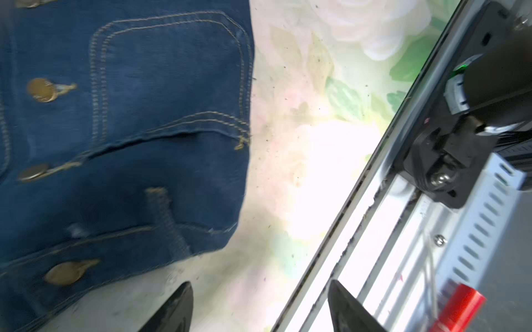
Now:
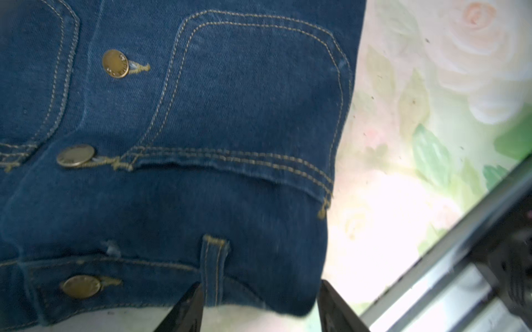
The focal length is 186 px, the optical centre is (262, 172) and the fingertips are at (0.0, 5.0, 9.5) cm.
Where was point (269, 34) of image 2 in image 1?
[173, 30]
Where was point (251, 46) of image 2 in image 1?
[160, 44]
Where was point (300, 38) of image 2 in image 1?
[199, 26]
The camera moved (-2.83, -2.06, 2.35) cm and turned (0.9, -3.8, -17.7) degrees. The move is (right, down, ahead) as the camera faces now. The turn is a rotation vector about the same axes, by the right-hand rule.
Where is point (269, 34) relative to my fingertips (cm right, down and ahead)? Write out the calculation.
In image 1: (173, 30)
Lens distortion: small
Corrected for the turn = (173, 30) rotated by (-0.9, 3.8, 17.7) degrees = (233, 20)
Parallax in x = 233 − 269 = -36 px
Pixels from centre = 233 − 262 = -29 px
Depth = (focal length × move right − pixels from centre × move ahead) ÷ parallax = (186 × (-2.83) − (-29) × 2.35) ÷ (-36) = (-526.38 − (-68.15)) ÷ (-36) = -458.23 ÷ (-36) = 12.7 cm
Right of the camera ≈ 0.5 cm
Down from the camera ≈ -8.8 cm
Offset = (right, down, depth) − fingertips = (0.5, -8.8, 12.7) − (0.0, 5.0, 9.5) = (0.5, -13.8, 3.2) cm
Is that point where the fingertips would close? no
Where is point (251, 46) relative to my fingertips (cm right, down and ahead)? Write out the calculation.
In image 1: (160, 44)
Lens distortion: small, but non-square pixels can throw off triangulation
Depth by eye ≈ 12.3 cm
Right of the camera ≈ -0.7 cm
Down from the camera ≈ -7.8 cm
Offset = (right, down, depth) − fingertips = (-0.7, -7.8, 12.3) − (0.0, 5.0, 9.5) = (-0.7, -12.8, 2.8) cm
Is that point where the fingertips would close? no
